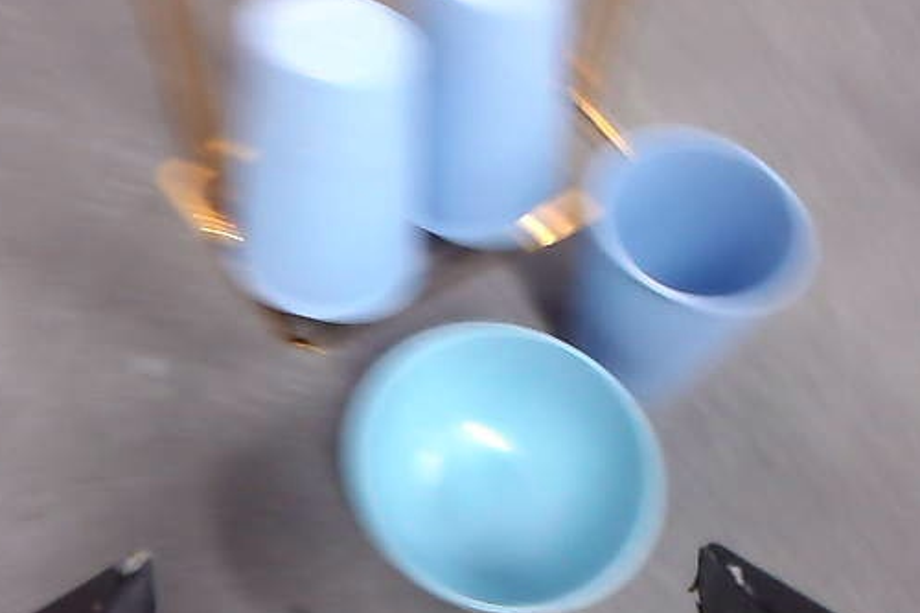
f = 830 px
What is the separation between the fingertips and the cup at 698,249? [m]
0.285m
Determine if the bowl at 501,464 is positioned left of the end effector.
No
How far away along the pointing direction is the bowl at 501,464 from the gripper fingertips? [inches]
9.0in
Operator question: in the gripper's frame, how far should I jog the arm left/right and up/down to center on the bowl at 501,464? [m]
0.032m right, then 0.097m down
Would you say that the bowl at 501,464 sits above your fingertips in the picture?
Yes
